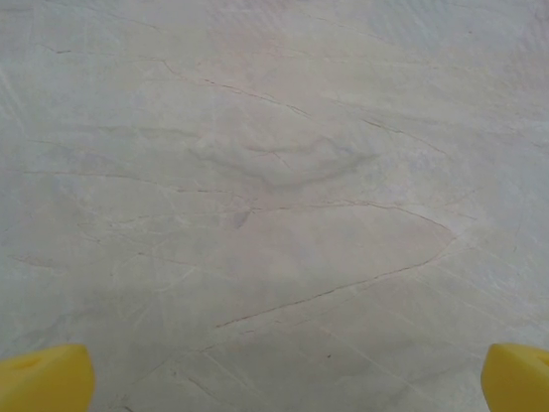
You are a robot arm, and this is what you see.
In terms of distance to the camera, between pixel (337, 128) and pixel (236, 227) the larger belongs to pixel (337, 128).
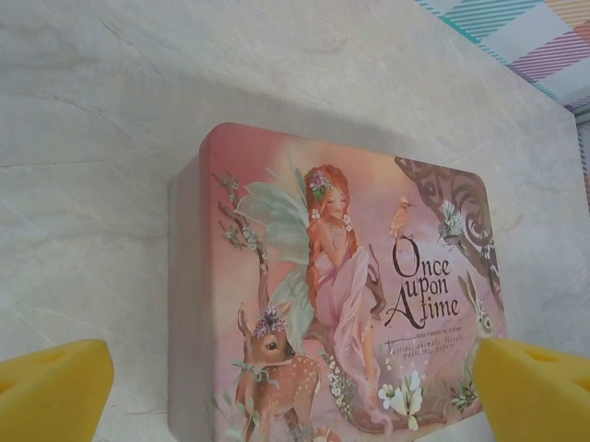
In terms of distance to the camera, between pixel (512, 270) and pixel (350, 421) the larger belongs to pixel (512, 270).
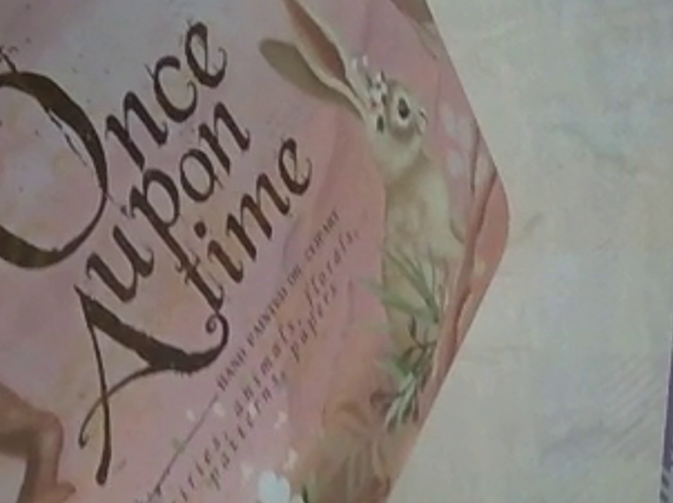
In terms of distance to the camera, between pixel (41, 488) and pixel (549, 375) the larger belongs to pixel (549, 375).
